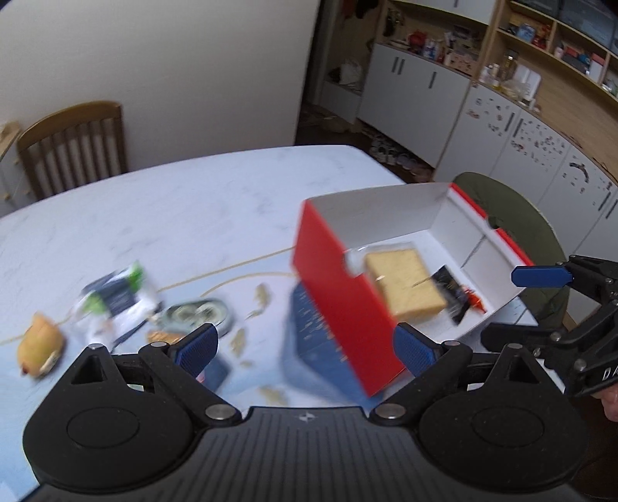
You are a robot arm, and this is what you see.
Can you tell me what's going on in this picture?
A black gripper with blue pads is held over a white table with an open red and white box and several small packaged items, in a room with white cabinets behind.
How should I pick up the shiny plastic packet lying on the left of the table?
Pinch it gently so the wrapper doesn't tear and the contents aren't crushed.
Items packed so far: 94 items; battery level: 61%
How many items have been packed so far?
94 items
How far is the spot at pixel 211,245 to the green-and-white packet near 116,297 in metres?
0.158 metres
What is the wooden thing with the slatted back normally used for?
Sitting on
